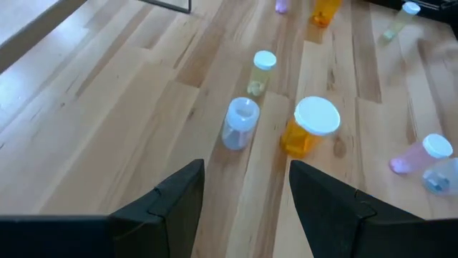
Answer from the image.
<question>Along the direction of approach, how far does the pale lavender bottle at (431,150) lie ahead of the tips? Give it in inches.</question>
<answer>5.0</answer>
<question>Quick sanity check: is the orange bottle at (313,122) closer than 3 inches to the end effector tips? Reply YES or NO.</question>
<answer>NO</answer>
<question>Measure the sideways offset of the pale lavender bottle at (431,150) from the jaws. Give it in inches. Use signs: + is right.</question>
<answer>+8.0</answer>
